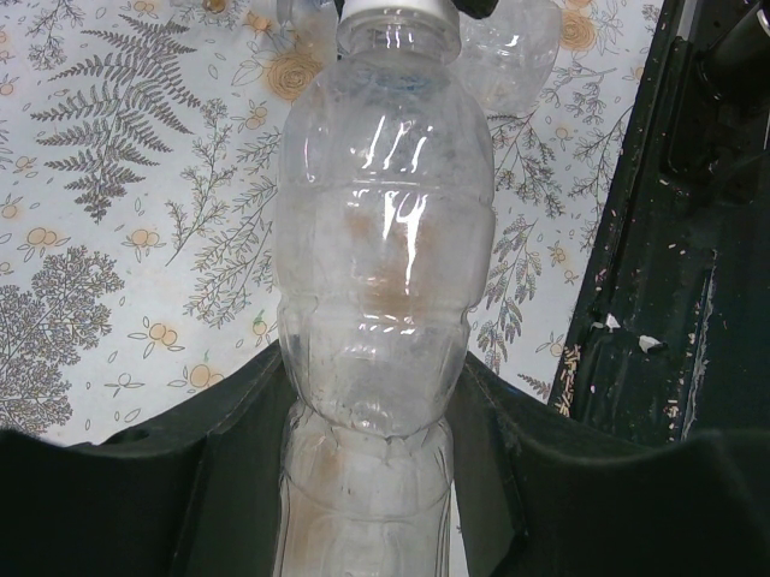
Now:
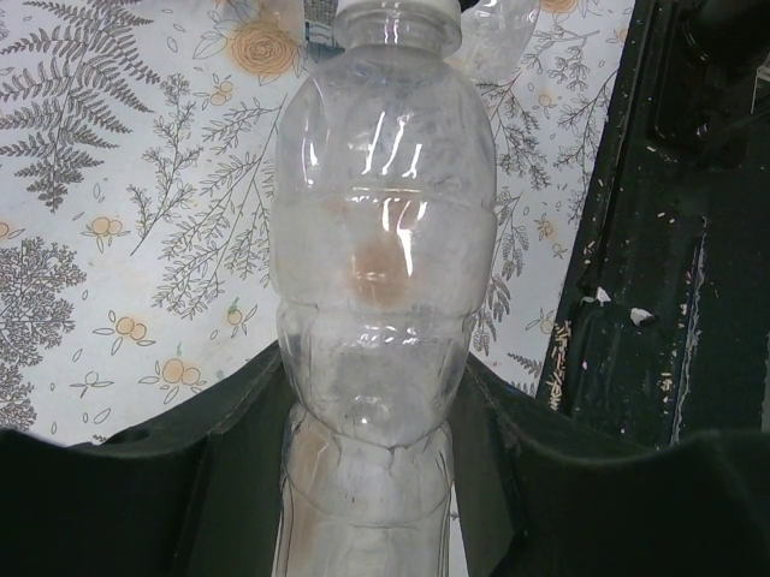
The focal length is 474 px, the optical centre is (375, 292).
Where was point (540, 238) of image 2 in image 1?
[553, 264]
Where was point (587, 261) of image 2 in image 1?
[598, 288]
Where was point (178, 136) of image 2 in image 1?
[214, 156]
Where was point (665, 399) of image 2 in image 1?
[671, 426]
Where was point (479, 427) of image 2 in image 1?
on the gripper
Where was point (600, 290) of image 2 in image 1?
[610, 316]
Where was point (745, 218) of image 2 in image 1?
[755, 252]
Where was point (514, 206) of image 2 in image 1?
[528, 232]
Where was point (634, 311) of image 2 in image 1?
[643, 339]
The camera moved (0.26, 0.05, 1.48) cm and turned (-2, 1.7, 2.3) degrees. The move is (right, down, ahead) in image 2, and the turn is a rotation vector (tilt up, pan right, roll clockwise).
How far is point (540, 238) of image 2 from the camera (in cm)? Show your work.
Same point in image 1: (553, 264)
Lens distortion: small
Without the rotation = (553, 264) rotated by (2, -1.7, -2.3) degrees = (536, 241)
Parallax in x = 536 - 540 = -4 px, too small to triangulate
Depth by eye ≈ 30.0 cm
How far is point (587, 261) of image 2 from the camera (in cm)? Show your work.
Same point in image 1: (598, 288)
Lens distortion: small
Without the rotation = (598, 288) rotated by (2, -1.7, -2.3) degrees = (581, 263)
Parallax in x = 581 - 587 = -6 px, too small to triangulate
Depth by eye ≈ 30.7 cm
